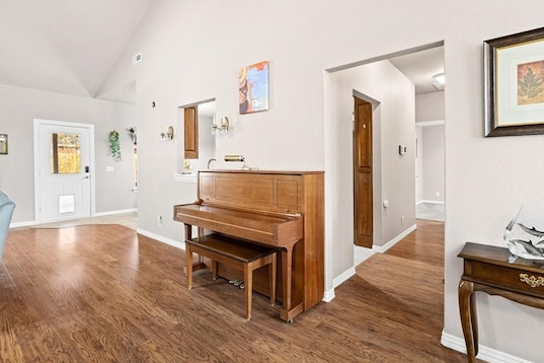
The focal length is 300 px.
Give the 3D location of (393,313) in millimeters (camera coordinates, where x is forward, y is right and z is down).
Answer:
(2378, 967, 1057)

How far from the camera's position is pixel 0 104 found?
210 inches

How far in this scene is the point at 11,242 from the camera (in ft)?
14.5

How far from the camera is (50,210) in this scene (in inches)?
235

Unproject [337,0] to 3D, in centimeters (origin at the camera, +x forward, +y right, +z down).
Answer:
(245, 53, -147)

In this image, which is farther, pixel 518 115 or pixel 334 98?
pixel 334 98

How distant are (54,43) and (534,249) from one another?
669 cm

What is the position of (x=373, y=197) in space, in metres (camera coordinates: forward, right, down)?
(4.12, 1.39, 0.22)

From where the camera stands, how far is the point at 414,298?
104 inches

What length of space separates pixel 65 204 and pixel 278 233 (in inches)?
238

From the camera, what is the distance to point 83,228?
5.42 metres

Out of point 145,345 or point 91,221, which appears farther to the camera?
point 91,221

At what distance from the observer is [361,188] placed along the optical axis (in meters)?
4.25

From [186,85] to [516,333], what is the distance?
404 centimetres

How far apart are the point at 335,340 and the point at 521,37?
6.96 ft

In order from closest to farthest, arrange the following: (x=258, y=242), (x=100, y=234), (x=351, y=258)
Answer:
1. (x=258, y=242)
2. (x=351, y=258)
3. (x=100, y=234)

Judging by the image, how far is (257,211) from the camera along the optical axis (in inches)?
105

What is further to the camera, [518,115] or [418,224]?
[418,224]

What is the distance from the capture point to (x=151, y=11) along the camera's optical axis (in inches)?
186

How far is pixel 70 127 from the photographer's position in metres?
6.19

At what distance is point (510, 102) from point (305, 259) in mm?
1662

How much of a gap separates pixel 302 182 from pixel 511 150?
1.30m

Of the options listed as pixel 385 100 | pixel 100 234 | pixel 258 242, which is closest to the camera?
pixel 258 242
